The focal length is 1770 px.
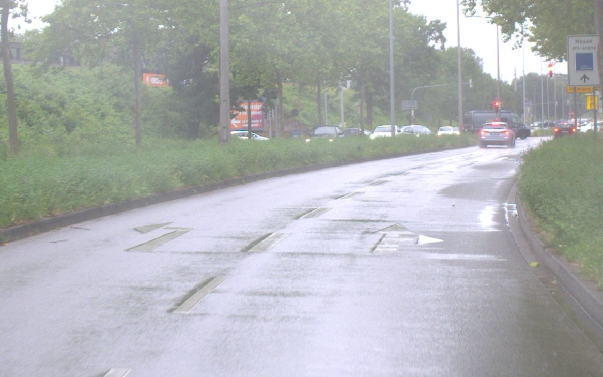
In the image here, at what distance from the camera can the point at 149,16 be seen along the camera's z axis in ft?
219

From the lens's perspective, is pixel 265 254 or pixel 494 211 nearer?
pixel 494 211

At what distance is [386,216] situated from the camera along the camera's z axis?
1695cm

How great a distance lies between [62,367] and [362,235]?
6645mm

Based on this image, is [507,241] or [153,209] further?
[153,209]

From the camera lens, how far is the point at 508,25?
16719 millimetres

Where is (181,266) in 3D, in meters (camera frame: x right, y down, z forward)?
(-1.16, 0.75, 17.19)

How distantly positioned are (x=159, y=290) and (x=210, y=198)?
605 inches

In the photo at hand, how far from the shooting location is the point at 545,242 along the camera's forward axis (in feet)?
66.9

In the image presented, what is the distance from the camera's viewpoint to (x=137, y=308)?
1343 cm

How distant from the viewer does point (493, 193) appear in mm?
16744

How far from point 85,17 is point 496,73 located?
51.8 meters

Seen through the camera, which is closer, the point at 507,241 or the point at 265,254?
the point at 507,241

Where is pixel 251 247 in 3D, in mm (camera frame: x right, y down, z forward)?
(-530, 630, 18997)

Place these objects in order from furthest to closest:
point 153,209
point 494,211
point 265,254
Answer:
point 153,209, point 265,254, point 494,211

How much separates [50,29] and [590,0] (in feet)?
179

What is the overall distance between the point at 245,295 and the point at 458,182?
295 centimetres

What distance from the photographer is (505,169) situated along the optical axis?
1666 cm

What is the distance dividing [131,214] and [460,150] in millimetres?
9153

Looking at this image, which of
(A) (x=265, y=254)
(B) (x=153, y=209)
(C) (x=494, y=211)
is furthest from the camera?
(B) (x=153, y=209)

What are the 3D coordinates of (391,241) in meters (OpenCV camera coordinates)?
(1.02, 0.59, 19.90)

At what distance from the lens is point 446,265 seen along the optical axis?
55.5 ft

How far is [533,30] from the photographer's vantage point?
16724mm
